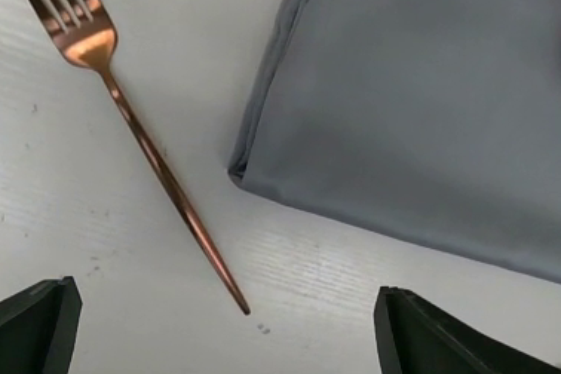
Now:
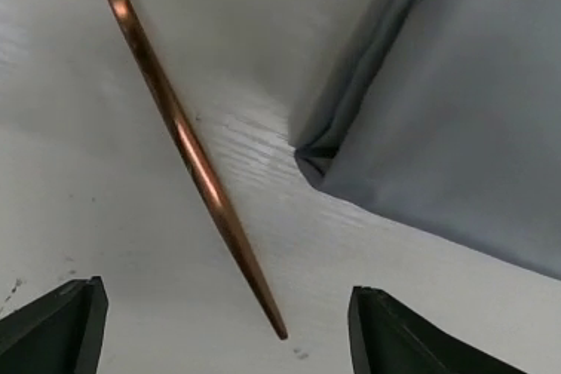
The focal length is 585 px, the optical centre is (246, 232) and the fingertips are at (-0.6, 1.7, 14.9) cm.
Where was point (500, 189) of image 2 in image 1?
[365, 181]
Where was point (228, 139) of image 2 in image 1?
[186, 166]
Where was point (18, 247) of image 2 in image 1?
[61, 251]
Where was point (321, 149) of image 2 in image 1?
[242, 165]
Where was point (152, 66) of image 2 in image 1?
[135, 124]
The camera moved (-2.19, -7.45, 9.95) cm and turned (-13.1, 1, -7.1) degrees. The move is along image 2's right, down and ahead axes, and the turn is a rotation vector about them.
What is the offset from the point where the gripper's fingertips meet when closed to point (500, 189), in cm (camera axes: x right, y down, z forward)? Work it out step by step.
Match in image 1: (365, 181)
Lens distortion: small
With the camera's turn undone = (365, 181) rotated by (13.1, -1, 7.1) degrees = (374, 57)
Shift in y = 57 - 189 = -132 px
Pixels from centre = 57 - 232 = -175 px
Depth = (focal length · move down - pixels from centre · move ahead) / shift = (585 · (-7.45) - (-175) · 9.95) / (-132) = (-4358.25 - (-1741.25)) / (-132) = -2617 / (-132) = 19.8 cm
Right of the camera = (x - centre x) · depth / focal length = (500 - 246) · 19.8 / 585 = 8.6 cm
Down from the camera = (y - centre y) · depth / focal length = (189 - 232) · 19.8 / 585 = -1.5 cm
Offset = (right, down, depth) - fingertips = (8.6, -1.5, 19.8) - (-0.6, 1.7, 14.9) = (9.2, -3.2, 4.9) cm
Would the fingertips close on that exact spot? no
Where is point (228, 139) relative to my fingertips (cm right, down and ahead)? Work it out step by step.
Match in image 1: (186, 166)
Lens distortion: small
With the camera's turn undone = (186, 166) rotated by (13.1, -1, 7.1) degrees = (190, 16)
Shift in y = 16 - 139 = -123 px
Pixels from centre = 16 - 232 = -216 px
Depth = (focal length · move down - pixels from centre · move ahead) / shift = (585 · (-7.45) - (-216) · 9.95) / (-123) = (-4358.25 - (-2149.2)) / (-123) = -2209.05 / (-123) = 18.0 cm
Right of the camera = (x - centre x) · depth / focal length = (228 - 246) · 18.0 / 585 = -0.6 cm
Down from the camera = (y - centre y) · depth / focal length = (139 - 232) · 18.0 / 585 = -2.9 cm
Offset = (right, down, depth) - fingertips = (-0.6, -2.9, 18.0) - (-0.6, 1.7, 14.9) = (0.0, -4.6, 3.1) cm
Would the fingertips close on that exact spot? no
